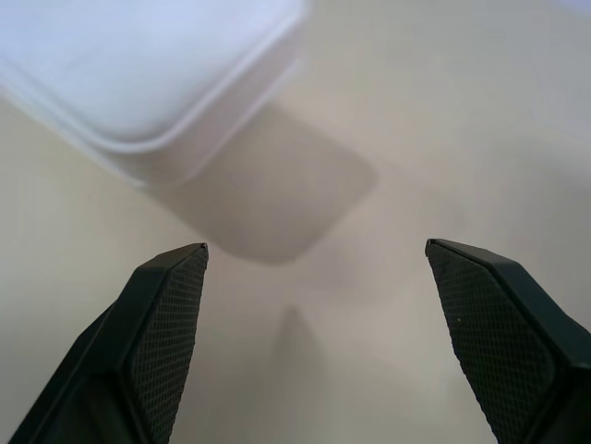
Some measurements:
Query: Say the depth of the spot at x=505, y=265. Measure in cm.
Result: roughly 7.4 centimeters
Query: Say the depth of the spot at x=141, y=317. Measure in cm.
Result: roughly 6.3 centimeters
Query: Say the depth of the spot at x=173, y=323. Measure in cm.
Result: roughly 7.3 centimeters
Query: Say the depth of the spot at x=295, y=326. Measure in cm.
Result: roughly 13.9 centimeters
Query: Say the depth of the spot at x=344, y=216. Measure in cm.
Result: roughly 17.5 centimeters
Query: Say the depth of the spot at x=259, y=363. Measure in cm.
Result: roughly 12.5 centimeters
